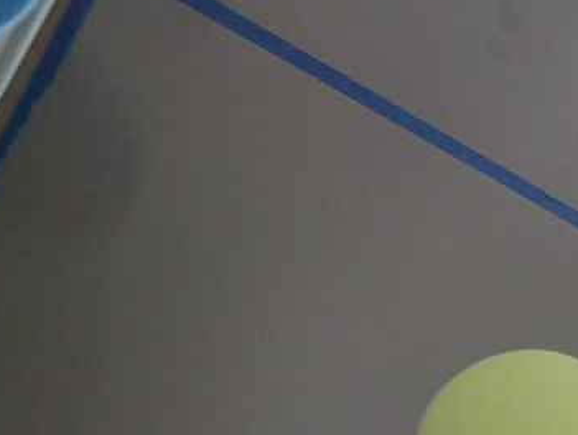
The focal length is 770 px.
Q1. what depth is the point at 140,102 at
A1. 413 mm

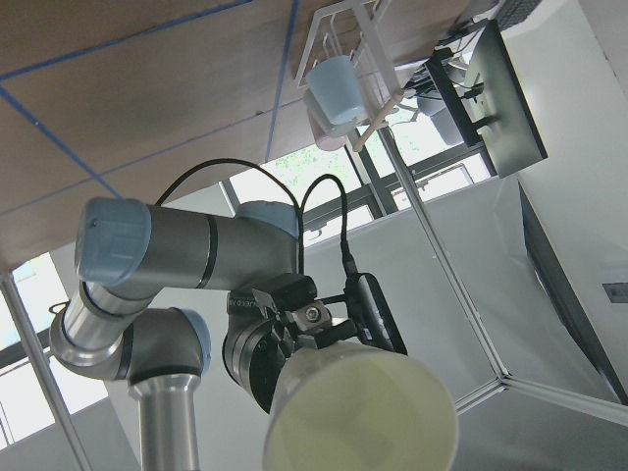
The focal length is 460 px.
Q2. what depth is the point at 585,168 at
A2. 2369 mm

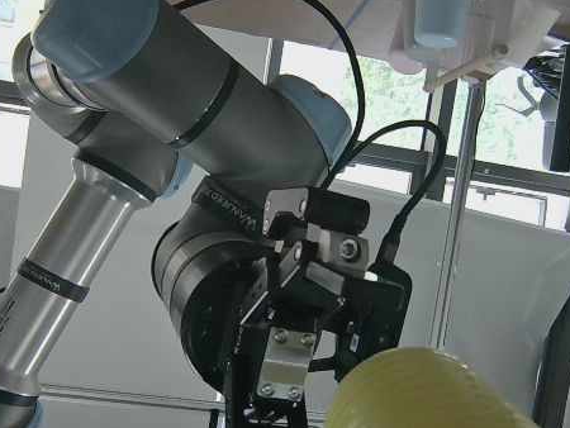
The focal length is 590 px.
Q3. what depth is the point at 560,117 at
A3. 1263 mm

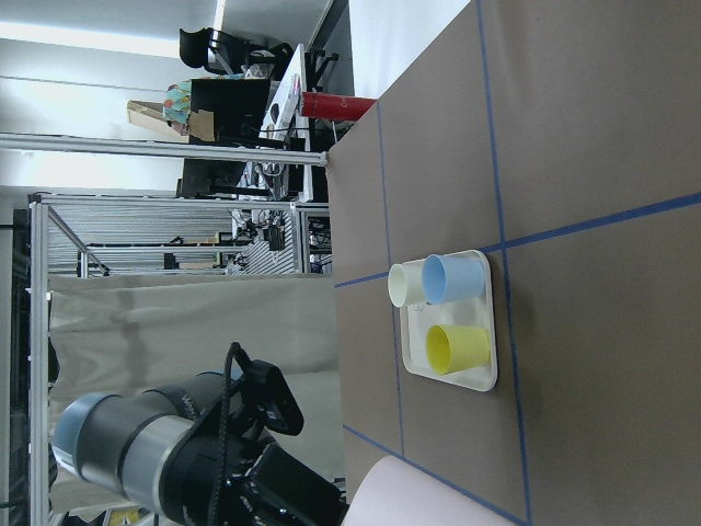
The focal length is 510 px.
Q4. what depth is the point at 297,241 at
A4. 2070 mm

